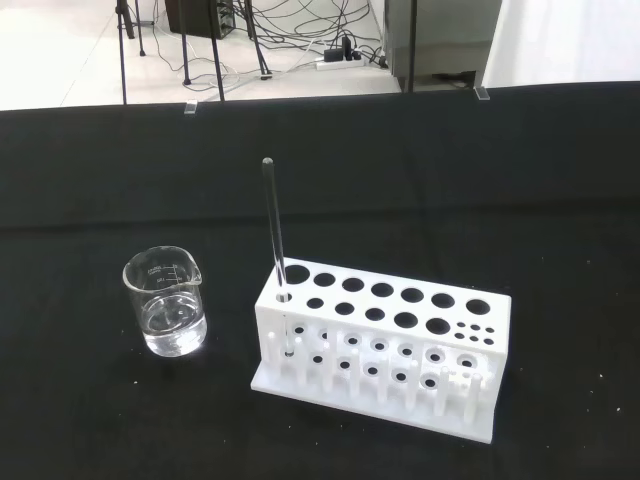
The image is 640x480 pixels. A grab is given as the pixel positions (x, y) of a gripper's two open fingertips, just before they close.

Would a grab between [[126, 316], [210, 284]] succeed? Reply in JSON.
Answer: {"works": true}

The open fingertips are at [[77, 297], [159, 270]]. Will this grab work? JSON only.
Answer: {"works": false, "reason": "finger_hits_object"}

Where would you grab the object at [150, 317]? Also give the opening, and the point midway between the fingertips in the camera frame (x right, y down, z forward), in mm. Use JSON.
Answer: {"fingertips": [[118, 301], [209, 276]], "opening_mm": 90, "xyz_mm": [-157, 48, 610]}

